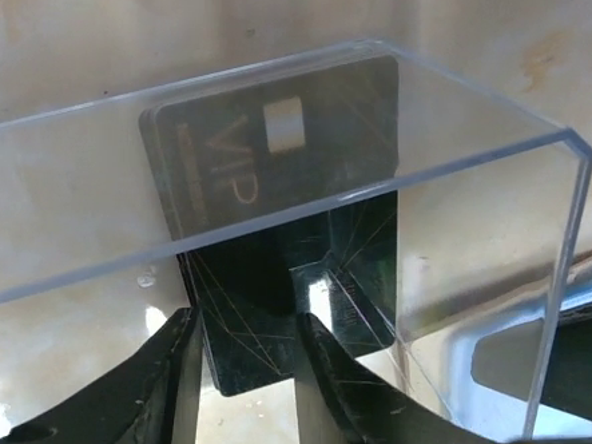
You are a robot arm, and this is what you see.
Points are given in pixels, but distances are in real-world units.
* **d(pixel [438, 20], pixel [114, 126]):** 77 millimeters
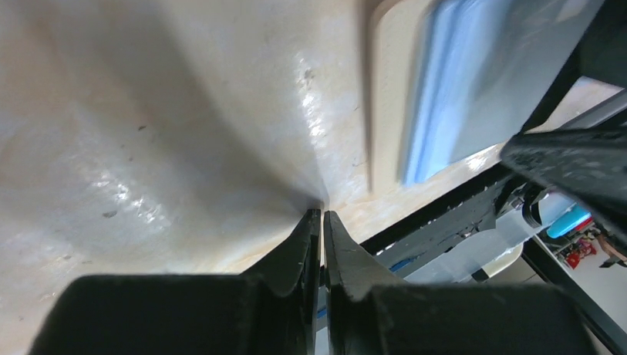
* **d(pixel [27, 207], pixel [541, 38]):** 158 millimeters
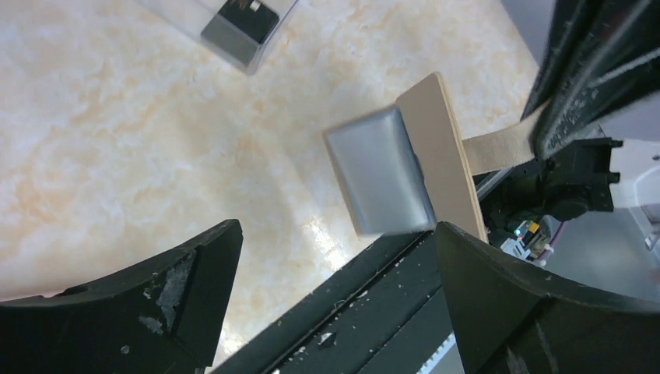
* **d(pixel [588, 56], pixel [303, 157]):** 294 millimeters
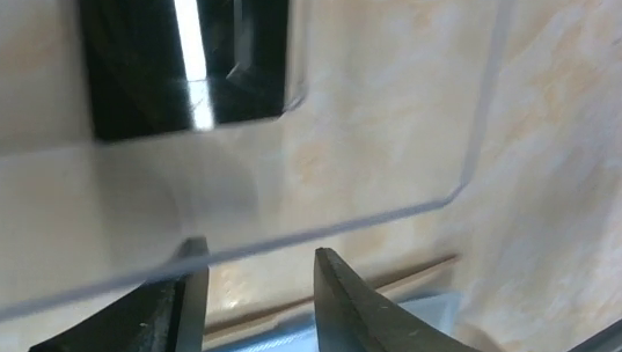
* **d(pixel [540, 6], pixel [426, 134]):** 63 millimeters
